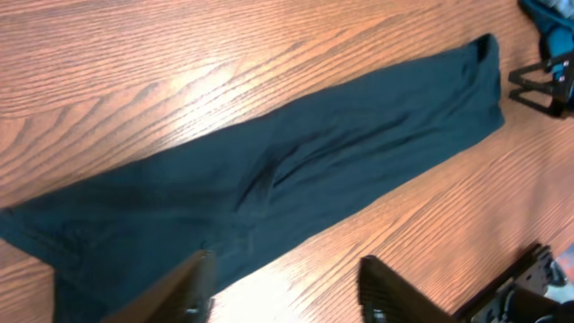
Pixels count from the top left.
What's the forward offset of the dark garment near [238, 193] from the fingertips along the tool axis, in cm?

21.8 centimetres.

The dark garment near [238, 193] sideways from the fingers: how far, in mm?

58 millimetres left.

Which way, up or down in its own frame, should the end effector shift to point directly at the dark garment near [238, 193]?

Down.

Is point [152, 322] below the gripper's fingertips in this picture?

Yes.

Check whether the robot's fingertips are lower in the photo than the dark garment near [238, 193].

Yes.

